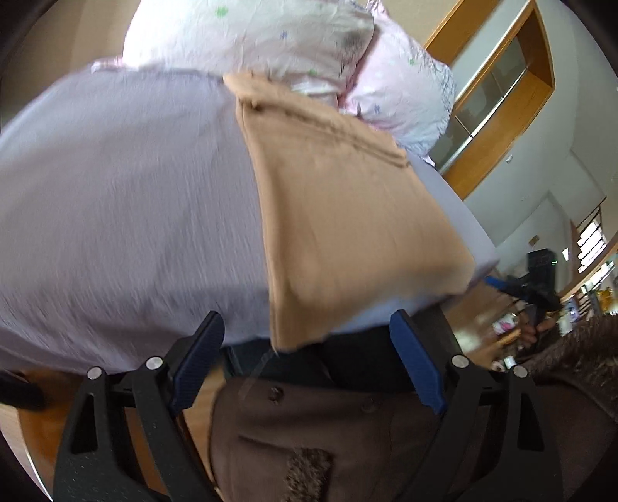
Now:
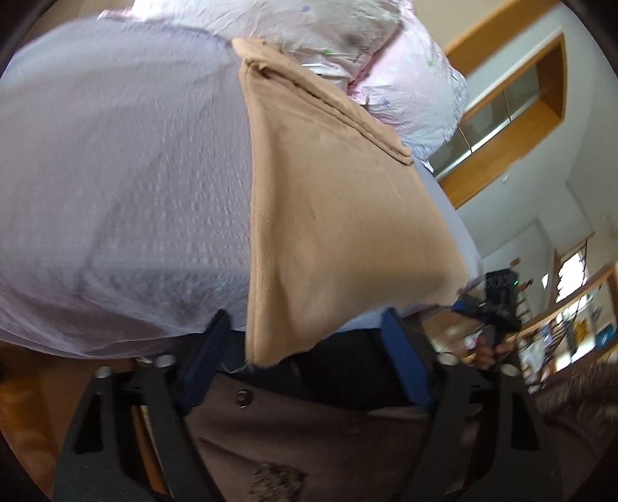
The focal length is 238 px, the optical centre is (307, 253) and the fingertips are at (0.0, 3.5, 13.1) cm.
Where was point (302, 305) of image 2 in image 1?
[310, 306]
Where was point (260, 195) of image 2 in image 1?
[269, 228]
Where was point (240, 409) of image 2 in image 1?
[273, 405]
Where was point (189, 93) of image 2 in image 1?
[197, 144]
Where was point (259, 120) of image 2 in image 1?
[259, 158]
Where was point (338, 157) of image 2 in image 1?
[333, 176]
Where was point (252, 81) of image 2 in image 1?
[247, 119]
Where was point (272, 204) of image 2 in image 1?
[279, 234]
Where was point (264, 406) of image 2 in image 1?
[293, 399]
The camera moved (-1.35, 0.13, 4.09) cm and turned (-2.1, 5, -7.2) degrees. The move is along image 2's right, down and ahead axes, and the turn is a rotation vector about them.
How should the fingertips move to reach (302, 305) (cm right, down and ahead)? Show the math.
In image 1: (310, 306)
Lens distortion: small
Without the rotation = (310, 306) rotated by (2.1, -5, 7.2) degrees = (283, 296)
Shift in x = 283 - 302 = -19 px
Pixels from centre = 283 - 307 = -24 px
Depth = (focal length * move right - pixels from centre * move ahead) / shift = (238 * (-1.35) - (-24) * 4.09) / (-19) = (-321.3 - (-98.16)) / (-19) = -223.14 / (-19) = 11.7 cm
Right of the camera = (x - centre x) * depth / focal length = (302 - 307) * 11.7 / 238 = -0.2 cm
Down from the camera = (y - centre y) * depth / focal length = (305 - 253) * 11.7 / 238 = 2.6 cm
From the fingertips = (right, down, depth) - fingertips = (-0.2, 2.6, 11.7) - (0.0, 3.5, 13.1) = (-0.2, -0.9, -1.4) cm
If I closed now, would that point be between the fingertips? maybe
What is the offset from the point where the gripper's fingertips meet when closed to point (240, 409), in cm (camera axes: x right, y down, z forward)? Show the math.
In image 1: (273, 405)
Lens distortion: too large to triangulate
Estimated depth ≈ 20.4 cm
Right of the camera ≈ -7.1 cm
Down from the camera ≈ 16.4 cm
From the fingertips = (right, down, depth) - fingertips = (-7.1, 16.4, 20.4) - (0.0, 3.5, 13.1) = (-7.1, 12.9, 7.3) cm
If I closed now, would that point be between the fingertips? no
